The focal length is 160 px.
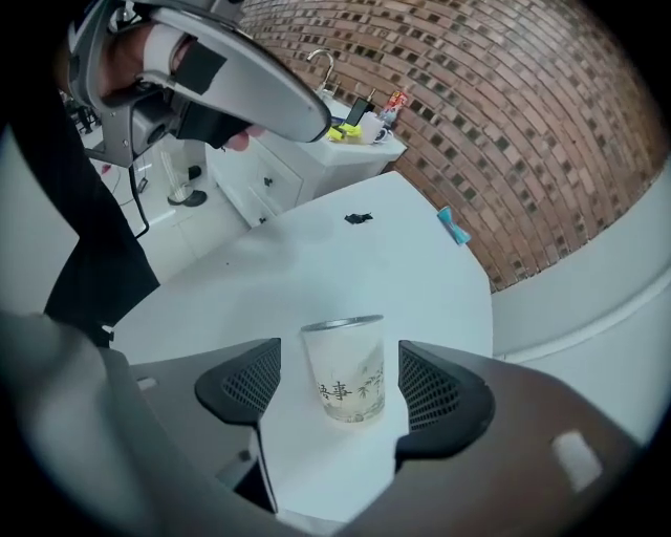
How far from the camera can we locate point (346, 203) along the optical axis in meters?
0.290

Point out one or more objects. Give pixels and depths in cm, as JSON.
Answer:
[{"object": "white paper cup", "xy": [344, 369], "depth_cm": 9.8}]

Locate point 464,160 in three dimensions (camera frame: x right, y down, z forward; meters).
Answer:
(0.513, -0.416, 0.461)

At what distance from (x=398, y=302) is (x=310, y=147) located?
37.7 cm

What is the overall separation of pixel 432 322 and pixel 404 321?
76 millimetres

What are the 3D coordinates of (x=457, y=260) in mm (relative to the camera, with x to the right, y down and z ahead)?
(368, -12, 414)

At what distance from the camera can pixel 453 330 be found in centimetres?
26.5

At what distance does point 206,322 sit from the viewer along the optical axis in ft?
0.392

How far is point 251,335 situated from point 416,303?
248 mm

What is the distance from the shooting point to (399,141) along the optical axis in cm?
57.0

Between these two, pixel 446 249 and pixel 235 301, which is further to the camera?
pixel 446 249

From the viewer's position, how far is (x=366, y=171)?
54.8 centimetres

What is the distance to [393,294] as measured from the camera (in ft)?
0.773

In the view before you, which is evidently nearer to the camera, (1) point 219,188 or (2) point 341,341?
(2) point 341,341

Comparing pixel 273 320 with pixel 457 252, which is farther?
pixel 457 252

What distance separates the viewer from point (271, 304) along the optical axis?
15.5cm

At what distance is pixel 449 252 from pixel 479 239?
38.0cm

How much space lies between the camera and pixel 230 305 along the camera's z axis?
0.137 meters
